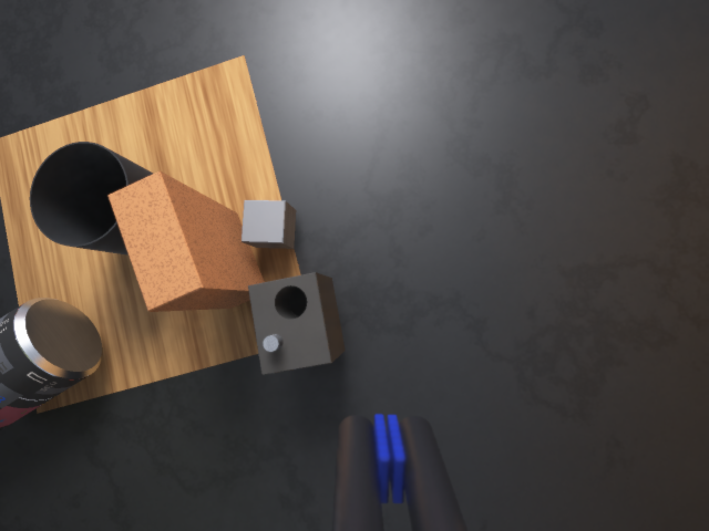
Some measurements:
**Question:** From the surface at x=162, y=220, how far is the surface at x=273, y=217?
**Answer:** 9.2cm

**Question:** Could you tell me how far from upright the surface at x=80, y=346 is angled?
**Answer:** 0 deg

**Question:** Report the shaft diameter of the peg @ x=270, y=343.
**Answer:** 1.0cm

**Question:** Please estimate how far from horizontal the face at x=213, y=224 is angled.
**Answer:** 90 deg

